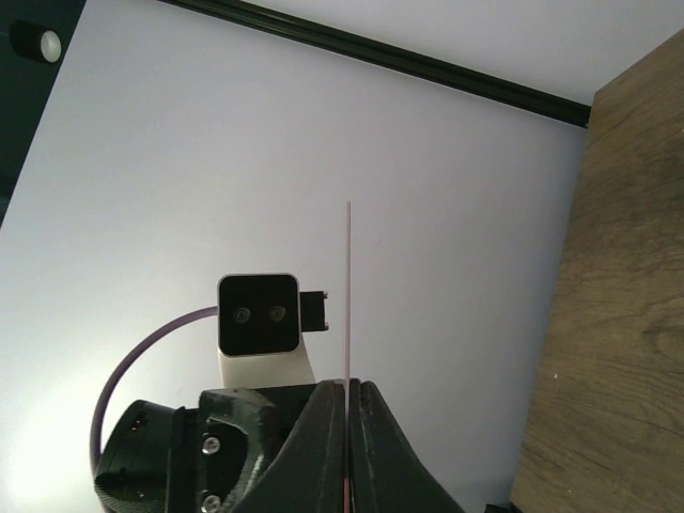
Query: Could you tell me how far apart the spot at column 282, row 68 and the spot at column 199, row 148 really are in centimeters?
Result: ~21.3 centimeters
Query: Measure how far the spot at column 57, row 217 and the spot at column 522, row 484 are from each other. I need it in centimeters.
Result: ~87.4 centimeters
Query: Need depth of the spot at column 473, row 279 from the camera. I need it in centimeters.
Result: ~75.3 centimeters
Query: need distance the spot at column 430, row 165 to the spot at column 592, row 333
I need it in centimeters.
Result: ~38.7 centimeters
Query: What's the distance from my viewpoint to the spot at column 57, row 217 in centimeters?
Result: ~71.2 centimeters
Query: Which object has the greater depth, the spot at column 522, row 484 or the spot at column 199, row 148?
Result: The spot at column 199, row 148
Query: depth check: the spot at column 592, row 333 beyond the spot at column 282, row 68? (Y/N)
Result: N
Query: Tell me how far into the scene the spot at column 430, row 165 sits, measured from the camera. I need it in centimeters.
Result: ~77.2 centimeters
